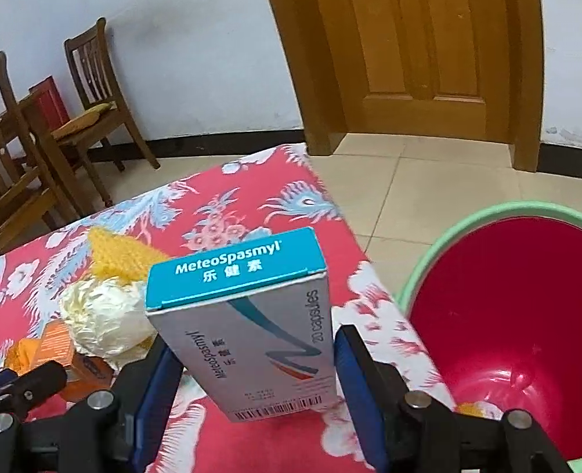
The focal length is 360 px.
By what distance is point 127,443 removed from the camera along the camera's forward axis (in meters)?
0.06

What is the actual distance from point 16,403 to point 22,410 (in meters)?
0.01

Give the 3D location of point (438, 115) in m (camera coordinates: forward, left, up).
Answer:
(1.388, -0.646, 0.517)

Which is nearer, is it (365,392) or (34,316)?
(365,392)

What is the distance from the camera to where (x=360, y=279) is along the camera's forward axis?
0.25 metres

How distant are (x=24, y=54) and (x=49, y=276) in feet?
8.47

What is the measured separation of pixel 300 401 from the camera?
0.13 m

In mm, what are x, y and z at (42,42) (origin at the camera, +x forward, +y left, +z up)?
(1670, 1613, 1310)

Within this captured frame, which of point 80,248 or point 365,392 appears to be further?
point 80,248

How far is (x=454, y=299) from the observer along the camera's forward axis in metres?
0.33

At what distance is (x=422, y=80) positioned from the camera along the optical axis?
132.8 cm

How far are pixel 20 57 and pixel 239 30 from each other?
1929 millimetres

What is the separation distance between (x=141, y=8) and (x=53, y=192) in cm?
99.1

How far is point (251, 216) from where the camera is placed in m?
0.35

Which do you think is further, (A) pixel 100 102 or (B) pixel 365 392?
(A) pixel 100 102

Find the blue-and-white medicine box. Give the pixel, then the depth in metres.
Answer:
(253, 320), 0.094 metres

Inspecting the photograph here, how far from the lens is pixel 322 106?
1442 mm

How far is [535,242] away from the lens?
288 mm
